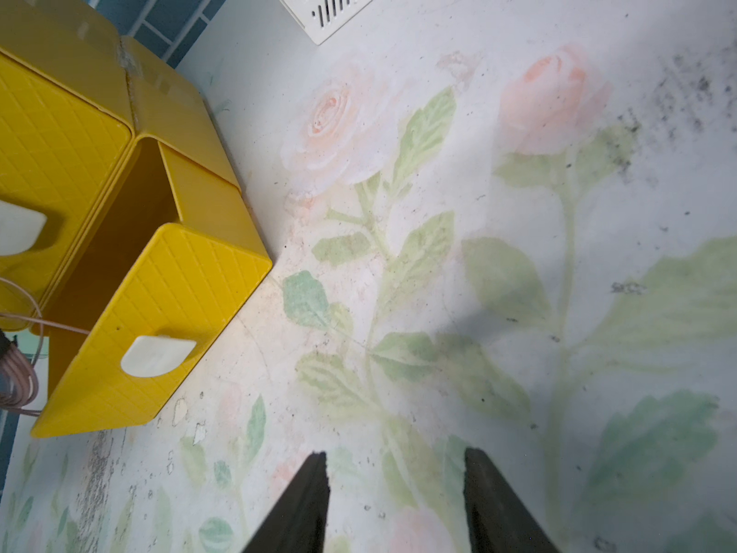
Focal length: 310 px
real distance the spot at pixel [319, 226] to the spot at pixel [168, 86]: 22 cm
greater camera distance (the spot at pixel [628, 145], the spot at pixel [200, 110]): The spot at pixel [200, 110]
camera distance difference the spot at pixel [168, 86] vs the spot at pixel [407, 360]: 15 cm
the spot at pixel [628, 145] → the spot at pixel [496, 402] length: 10 cm
